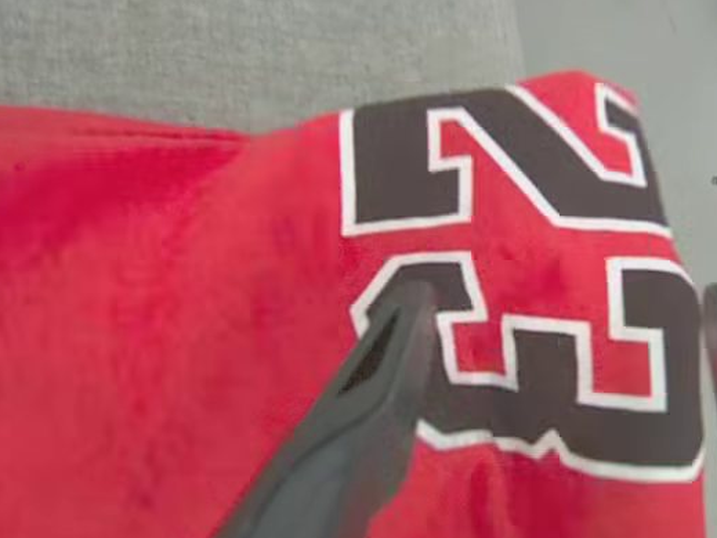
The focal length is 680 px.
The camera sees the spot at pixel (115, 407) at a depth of 16.2 centimeters.
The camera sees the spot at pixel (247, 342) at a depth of 16.0 centimeters.
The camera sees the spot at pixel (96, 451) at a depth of 16.0 centimeters.
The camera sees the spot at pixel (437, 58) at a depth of 20.3 centimeters.
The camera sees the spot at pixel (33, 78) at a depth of 17.3 centimeters.
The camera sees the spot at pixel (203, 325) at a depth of 16.3 centimeters.
